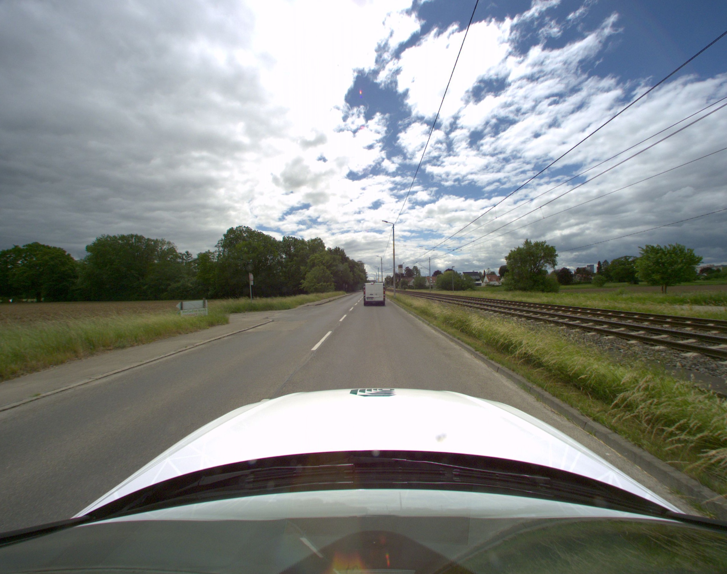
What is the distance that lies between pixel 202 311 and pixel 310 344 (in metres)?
8.15

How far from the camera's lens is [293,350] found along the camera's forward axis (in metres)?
6.86

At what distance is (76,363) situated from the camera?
6196 millimetres

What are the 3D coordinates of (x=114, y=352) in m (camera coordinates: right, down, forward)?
(-6.74, 1.75, 7.20)

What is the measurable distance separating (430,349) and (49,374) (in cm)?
791

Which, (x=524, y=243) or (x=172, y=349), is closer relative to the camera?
(x=172, y=349)

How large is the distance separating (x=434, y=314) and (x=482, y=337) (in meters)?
5.20

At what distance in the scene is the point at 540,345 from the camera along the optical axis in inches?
166

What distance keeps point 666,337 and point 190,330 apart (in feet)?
51.2

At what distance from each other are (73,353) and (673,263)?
35450 mm

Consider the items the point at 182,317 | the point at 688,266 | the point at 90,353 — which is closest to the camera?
the point at 90,353

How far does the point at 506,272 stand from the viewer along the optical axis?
49.3 meters

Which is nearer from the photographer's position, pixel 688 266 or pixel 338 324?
pixel 338 324

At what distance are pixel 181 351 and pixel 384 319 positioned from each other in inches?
318

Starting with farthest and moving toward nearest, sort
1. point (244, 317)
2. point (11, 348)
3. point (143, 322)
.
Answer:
point (244, 317)
point (143, 322)
point (11, 348)

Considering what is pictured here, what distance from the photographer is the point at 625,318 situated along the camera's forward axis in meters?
11.3

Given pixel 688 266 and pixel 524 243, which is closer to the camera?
pixel 688 266

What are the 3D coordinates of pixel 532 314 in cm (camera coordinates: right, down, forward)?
(867, 152, 1438)

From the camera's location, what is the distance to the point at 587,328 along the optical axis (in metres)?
9.09

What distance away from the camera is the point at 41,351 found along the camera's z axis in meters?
6.03

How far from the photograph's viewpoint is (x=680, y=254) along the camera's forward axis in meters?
21.9

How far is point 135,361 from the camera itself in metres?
6.20

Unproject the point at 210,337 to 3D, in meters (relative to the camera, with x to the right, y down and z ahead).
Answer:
(-5.33, 1.74, 9.17)
